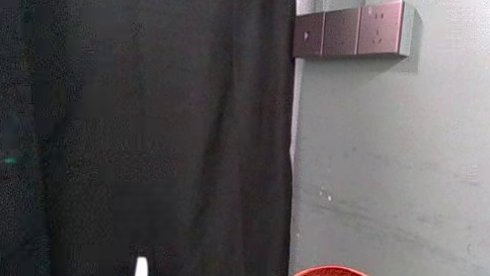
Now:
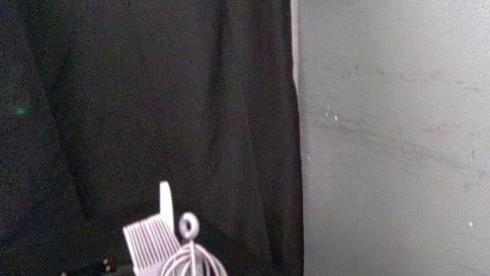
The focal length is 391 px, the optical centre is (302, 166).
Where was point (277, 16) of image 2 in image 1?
[280, 94]
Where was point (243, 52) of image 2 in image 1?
[243, 125]
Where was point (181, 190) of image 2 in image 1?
[161, 259]
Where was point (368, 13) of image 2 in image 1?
[369, 100]
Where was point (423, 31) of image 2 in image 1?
[421, 121]
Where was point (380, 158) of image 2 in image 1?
[372, 244]
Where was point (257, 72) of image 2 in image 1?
[254, 146]
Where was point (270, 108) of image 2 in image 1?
[264, 182]
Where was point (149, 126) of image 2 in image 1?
[138, 189]
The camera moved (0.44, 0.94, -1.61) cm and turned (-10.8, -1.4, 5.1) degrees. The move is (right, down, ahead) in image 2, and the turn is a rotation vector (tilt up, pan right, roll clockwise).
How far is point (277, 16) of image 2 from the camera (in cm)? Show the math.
In image 1: (280, 94)
Lens distortion: small
Corrected for the turn = (280, 94) rotated by (10.8, 1.4, -5.1) degrees = (279, 16)
Shift in x = 279 - 277 = 2 px, too small to triangulate
Depth by eye ~ 84.2 cm
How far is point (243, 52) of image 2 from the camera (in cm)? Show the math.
In image 1: (243, 125)
Lens distortion: small
Corrected for the turn = (243, 125) rotated by (10.8, 1.4, -5.1) degrees = (244, 54)
Shift in y = 54 - 52 = 2 px, too small to triangulate
Depth by eye ~ 85.0 cm
